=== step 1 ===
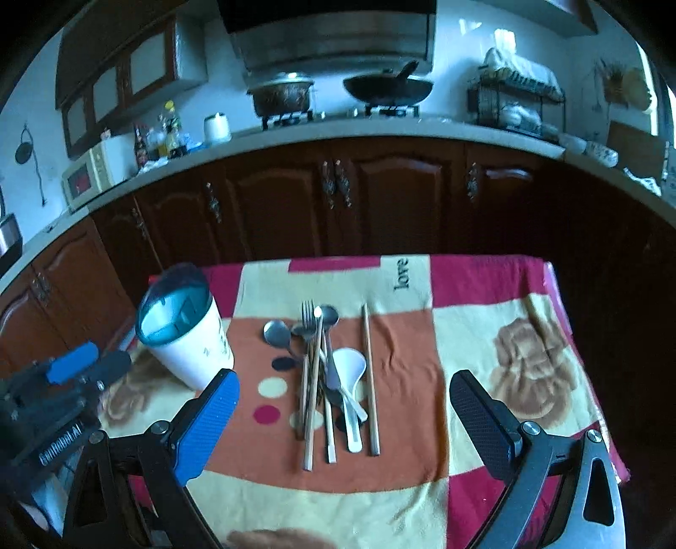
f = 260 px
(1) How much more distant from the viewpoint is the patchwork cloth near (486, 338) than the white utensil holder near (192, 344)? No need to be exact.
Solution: 79 mm
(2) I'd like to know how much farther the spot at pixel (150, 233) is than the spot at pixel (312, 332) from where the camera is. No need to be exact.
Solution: 475 mm
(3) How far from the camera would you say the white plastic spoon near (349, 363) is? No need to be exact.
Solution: 339 mm
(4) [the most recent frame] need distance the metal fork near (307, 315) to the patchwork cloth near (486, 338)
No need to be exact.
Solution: 279 mm
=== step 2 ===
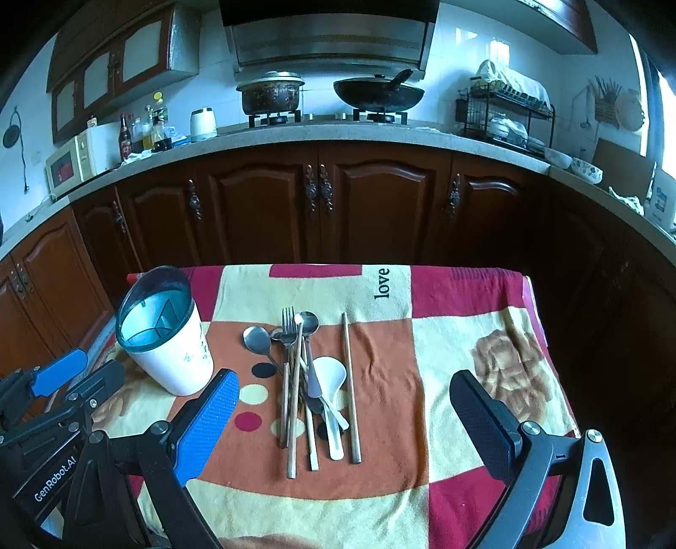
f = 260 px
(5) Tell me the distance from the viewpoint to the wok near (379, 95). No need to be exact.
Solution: 661 mm
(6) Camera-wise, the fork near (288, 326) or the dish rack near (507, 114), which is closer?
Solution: The fork
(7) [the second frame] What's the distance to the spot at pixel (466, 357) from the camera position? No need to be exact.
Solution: 359 mm
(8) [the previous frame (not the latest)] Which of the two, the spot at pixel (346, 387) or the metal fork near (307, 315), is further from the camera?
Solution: The metal fork near (307, 315)
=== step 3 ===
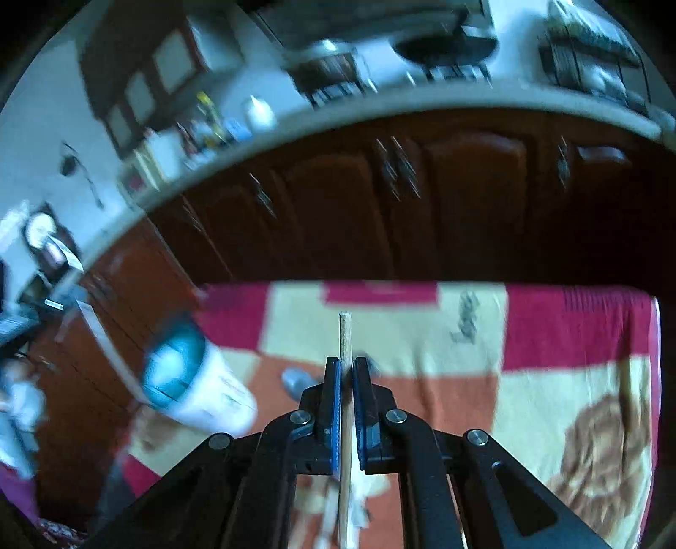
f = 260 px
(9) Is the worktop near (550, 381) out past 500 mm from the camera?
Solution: No
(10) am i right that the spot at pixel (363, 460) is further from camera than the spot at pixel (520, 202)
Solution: No
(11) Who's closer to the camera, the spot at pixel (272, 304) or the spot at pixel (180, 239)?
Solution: The spot at pixel (272, 304)
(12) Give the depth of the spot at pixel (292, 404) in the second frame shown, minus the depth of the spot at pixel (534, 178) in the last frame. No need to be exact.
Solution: -145 mm
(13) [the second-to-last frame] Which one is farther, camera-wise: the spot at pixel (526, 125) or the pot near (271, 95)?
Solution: The spot at pixel (526, 125)
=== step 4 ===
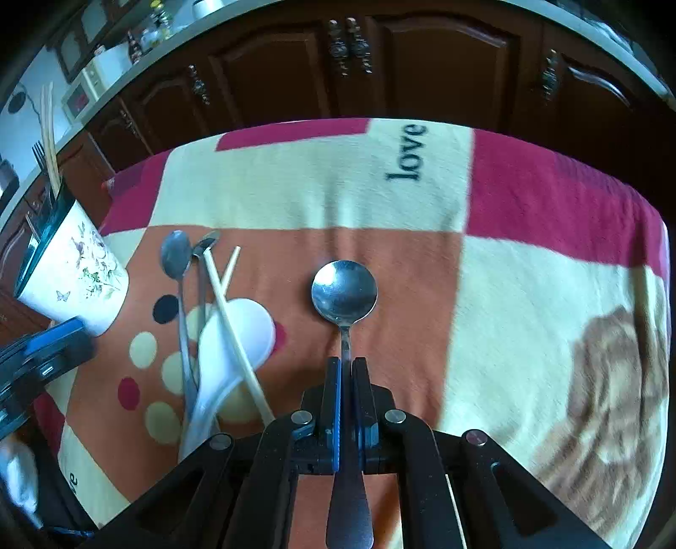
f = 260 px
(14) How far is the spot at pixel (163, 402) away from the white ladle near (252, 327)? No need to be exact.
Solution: 93 mm
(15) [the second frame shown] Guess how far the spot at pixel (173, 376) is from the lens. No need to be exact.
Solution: 270 mm
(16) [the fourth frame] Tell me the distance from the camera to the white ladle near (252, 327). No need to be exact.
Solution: 158 mm
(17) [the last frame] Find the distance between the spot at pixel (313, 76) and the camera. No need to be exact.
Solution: 426 mm
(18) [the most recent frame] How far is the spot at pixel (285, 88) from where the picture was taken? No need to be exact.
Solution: 462 mm
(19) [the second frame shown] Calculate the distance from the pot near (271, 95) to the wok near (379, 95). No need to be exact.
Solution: 363 mm
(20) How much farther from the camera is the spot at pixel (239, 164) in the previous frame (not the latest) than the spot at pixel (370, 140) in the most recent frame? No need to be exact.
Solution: 503 mm
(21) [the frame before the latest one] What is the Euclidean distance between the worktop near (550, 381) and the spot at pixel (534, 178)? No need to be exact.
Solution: 493 mm
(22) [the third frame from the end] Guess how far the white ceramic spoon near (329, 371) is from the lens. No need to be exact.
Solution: 340 mm
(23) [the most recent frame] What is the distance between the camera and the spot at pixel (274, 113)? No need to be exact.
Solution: 532 mm
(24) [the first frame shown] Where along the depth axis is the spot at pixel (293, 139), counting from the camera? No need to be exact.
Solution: 628 mm
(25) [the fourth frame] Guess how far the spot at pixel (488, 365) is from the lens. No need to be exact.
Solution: 130 mm
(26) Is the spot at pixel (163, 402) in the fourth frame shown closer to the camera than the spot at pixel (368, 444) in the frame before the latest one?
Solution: No
